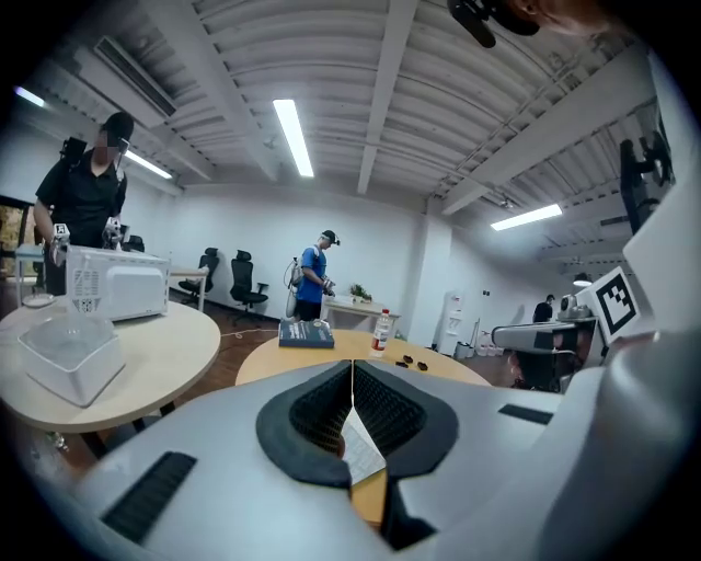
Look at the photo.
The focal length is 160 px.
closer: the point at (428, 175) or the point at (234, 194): the point at (428, 175)
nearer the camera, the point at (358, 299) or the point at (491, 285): the point at (358, 299)
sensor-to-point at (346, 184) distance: 2.87m
